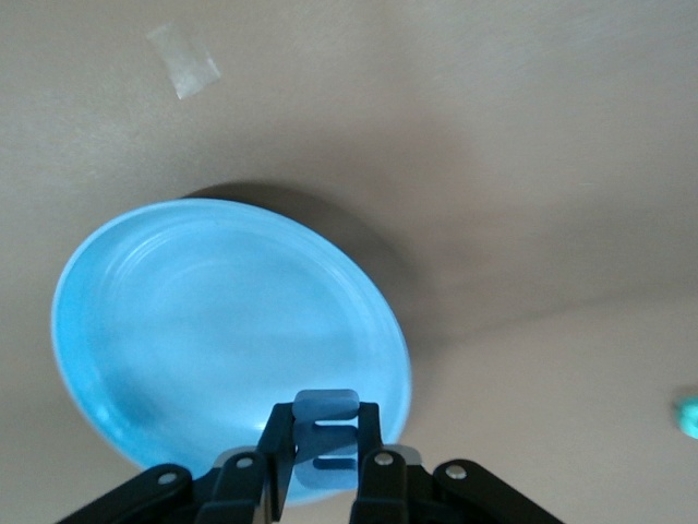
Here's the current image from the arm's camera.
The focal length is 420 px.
(1) Which is at less depth: point (154, 55) or the blue plate located at (218, 316)? Return JSON.
Solution: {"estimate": "point (154, 55)"}
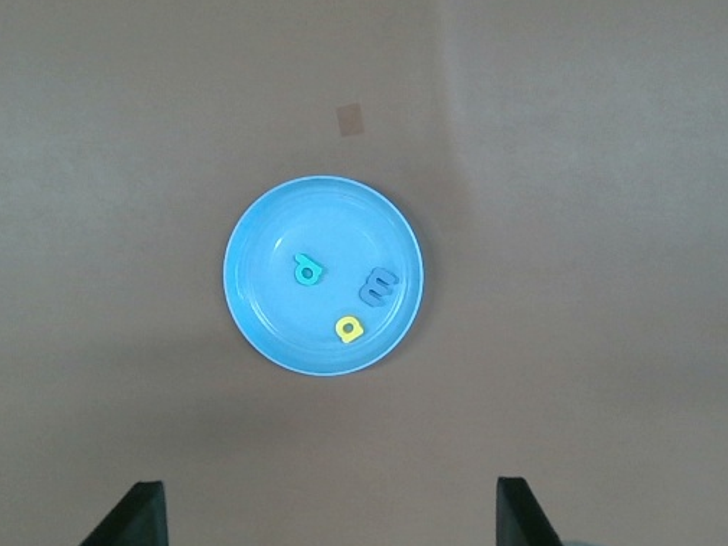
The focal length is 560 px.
(2) Which is at less depth: point (121, 509) or the blue plate located at (265, 316)? Return JSON.
Solution: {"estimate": "point (121, 509)"}
